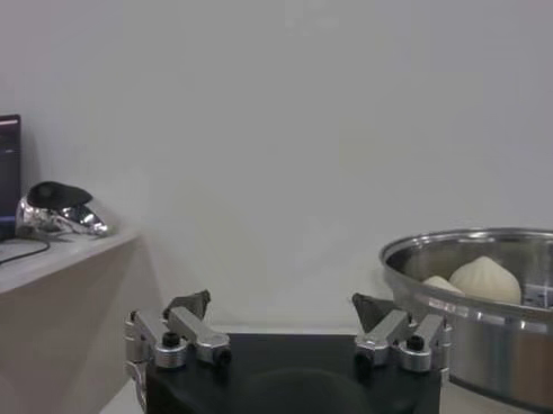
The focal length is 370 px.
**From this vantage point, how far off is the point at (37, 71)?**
about 77.8 centimetres

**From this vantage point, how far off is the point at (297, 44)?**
about 68.7 centimetres

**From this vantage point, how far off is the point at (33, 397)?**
about 86.8 centimetres

